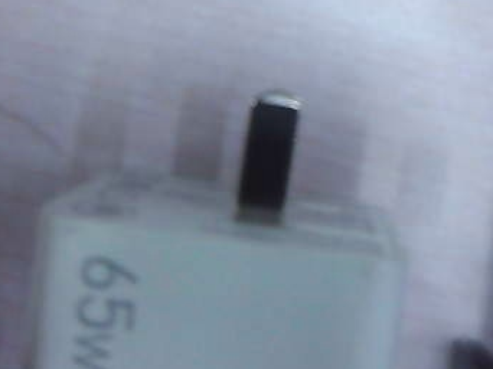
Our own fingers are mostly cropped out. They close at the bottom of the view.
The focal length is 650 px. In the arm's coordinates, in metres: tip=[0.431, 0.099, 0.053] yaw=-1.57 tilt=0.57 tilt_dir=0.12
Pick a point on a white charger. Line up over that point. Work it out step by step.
White charger: at (202, 319)
Spot straight below the gripper: (209, 352)
Offset right in the image ≈ 0.003 m
Offset up in the image ≈ 0.010 m
Image right, in the arm's axes = (cos(yaw), sin(yaw)) = (cos(-1.57), sin(-1.57)) = (0.001, -1.000)
Image up, in the arm's axes = (-sin(yaw), cos(yaw)) = (1.000, 0.001)
Move = offset right × image right + offset up × image up = 0.003 × (0.001, -1.000) + 0.010 × (1.000, 0.001) = (0.010, -0.003) m
New position = tip + move = (0.431, 0.099) + (0.010, -0.003) = (0.441, 0.096) m
Length of the move = √(0.010² + (-0.003)²) = 0.010 m
Lined up before the move (within 0.02 m)? 0.010 < 0.02, so yes
